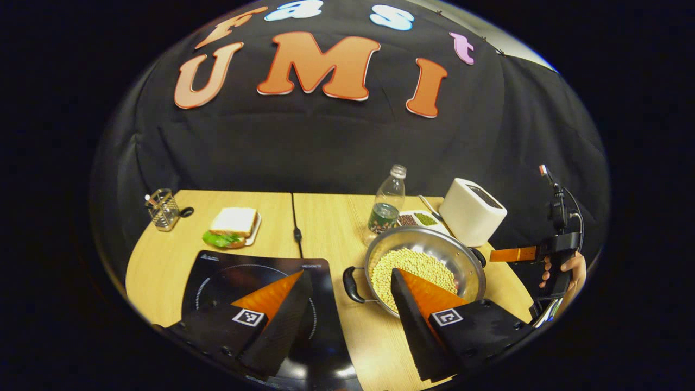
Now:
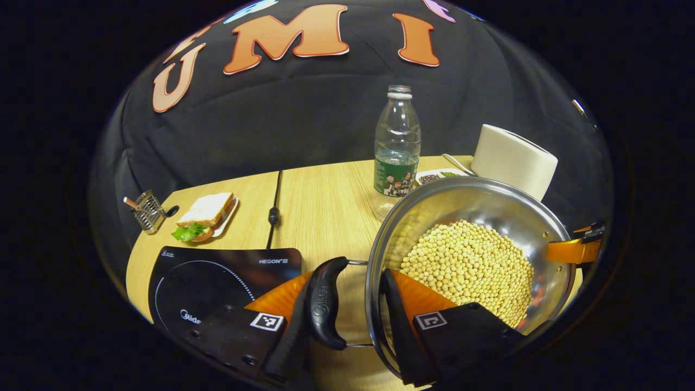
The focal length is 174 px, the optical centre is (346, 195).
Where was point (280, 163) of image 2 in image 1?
[289, 184]
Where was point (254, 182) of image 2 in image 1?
[269, 200]
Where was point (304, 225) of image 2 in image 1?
[317, 243]
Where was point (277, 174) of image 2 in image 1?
[289, 196]
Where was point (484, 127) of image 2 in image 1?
[455, 181]
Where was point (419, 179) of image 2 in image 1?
[397, 215]
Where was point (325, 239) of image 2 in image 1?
[334, 254]
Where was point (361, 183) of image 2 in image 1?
[356, 216]
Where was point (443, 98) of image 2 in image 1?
[430, 149]
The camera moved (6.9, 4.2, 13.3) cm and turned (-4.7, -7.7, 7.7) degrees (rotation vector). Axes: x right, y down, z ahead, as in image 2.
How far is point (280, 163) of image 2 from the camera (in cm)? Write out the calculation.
Match in image 1: (289, 184)
Lens distortion: too large to triangulate
Estimated depth ≈ 50.2 cm
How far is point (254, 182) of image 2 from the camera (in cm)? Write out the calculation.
Match in image 1: (269, 200)
Lens distortion: too large to triangulate
Estimated depth ≈ 40.9 cm
